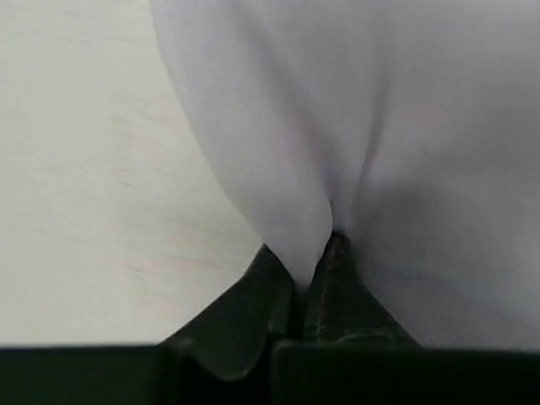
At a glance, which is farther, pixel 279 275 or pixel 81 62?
pixel 81 62

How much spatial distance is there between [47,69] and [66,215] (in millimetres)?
44

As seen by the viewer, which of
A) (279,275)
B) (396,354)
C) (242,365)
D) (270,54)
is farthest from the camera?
(270,54)

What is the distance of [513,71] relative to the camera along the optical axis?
12.4cm

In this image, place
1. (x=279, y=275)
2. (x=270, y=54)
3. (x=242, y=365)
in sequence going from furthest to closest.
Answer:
(x=270, y=54) → (x=279, y=275) → (x=242, y=365)

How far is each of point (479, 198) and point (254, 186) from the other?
54mm

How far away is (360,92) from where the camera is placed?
5.29 inches

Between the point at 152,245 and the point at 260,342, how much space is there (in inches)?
4.03

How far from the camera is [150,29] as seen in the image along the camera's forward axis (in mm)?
159

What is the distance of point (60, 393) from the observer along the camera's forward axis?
3.5 cm

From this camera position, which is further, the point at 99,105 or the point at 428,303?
the point at 99,105

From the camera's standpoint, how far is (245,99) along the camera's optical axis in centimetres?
14.0

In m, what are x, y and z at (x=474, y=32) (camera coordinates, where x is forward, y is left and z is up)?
(0.124, -0.045, 0.037)

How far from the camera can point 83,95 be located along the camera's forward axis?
0.172 meters

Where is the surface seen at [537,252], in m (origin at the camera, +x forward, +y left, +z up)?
(0.135, -0.064, -0.012)

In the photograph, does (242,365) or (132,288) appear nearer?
(242,365)

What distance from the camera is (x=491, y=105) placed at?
12.8cm

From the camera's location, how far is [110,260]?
18.5cm

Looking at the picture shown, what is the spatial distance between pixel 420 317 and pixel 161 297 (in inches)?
3.09

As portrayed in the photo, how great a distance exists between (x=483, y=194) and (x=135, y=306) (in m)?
0.110

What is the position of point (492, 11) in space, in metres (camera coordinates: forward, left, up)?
(0.121, -0.048, 0.041)

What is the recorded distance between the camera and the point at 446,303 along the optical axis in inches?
5.78
